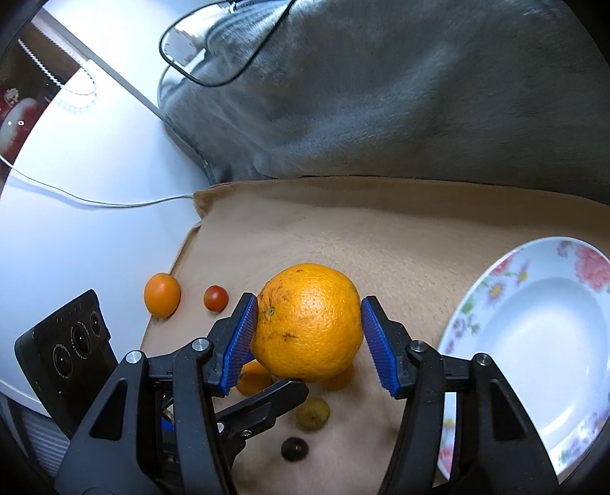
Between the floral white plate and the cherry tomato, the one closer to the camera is the floral white plate.
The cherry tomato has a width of 1.3 inches.
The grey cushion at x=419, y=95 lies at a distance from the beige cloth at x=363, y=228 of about 5.2 inches.
